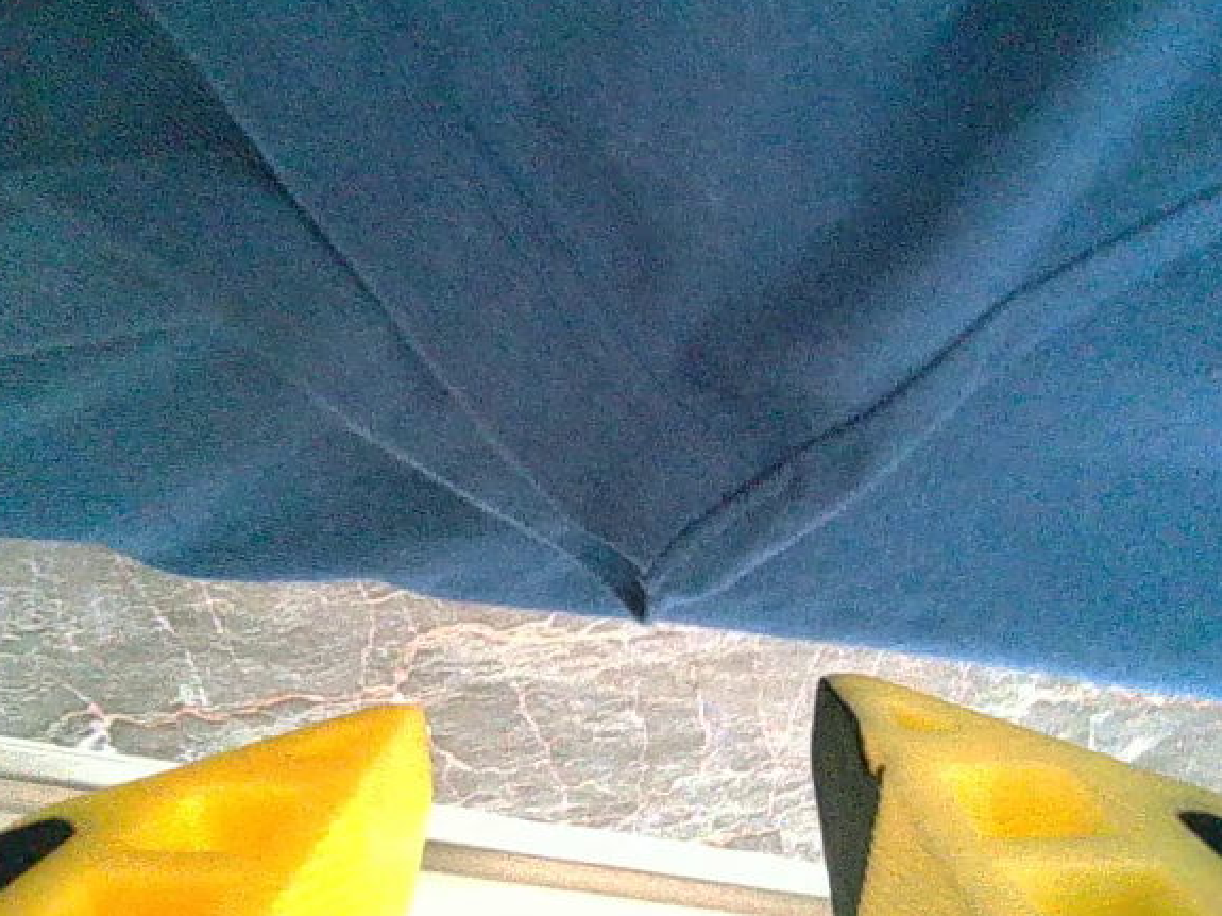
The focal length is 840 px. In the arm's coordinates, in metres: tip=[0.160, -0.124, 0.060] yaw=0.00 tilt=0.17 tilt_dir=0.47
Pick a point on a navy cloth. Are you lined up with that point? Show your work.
Navy cloth: at (791, 268)
Spot straight below the gripper: (579, 531)
Error right in the image ≈ 0.035 m
Error up in the image ≈ 0.040 m
Image right, in the arm's axes = (cos(yaw), sin(yaw)) = (cos(0.00), sin(0.00)) = (1.000, 0.000)
Image up, in the arm's axes = (-sin(yaw), cos(yaw)) = (0.000, 1.000)
Move = error right × image right + error up × image up = 0.035 × (1.000, 0.000) + 0.040 × (0.000, 1.000) = (0.035, 0.040) m
Target = tip + move = (0.160, -0.124) + (0.035, 0.040) = (0.195, -0.084) m
Distance to move = √(0.035² + 0.040²) = 0.053 m
Lined up (within 0.02 m)? 0.053 ≥ 0.02, so no
